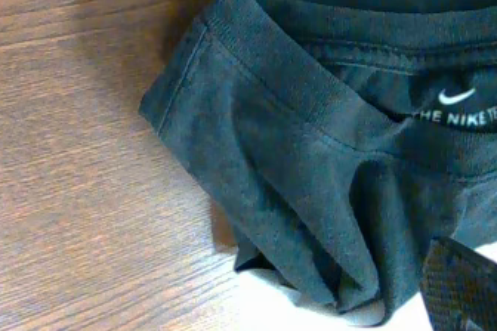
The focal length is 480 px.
Prompt: What's the sideways correction so the jaws line up with the navy garment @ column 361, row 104? Use a full sentence.
Response: The TCP must translate sideways to align with the navy garment, by 6.6 cm right.

Prompt: how far ahead of the gripper tips is the navy garment along its axis
Use a full sentence.
Response: To be level with the navy garment, the gripper must still advance 9.7 cm.

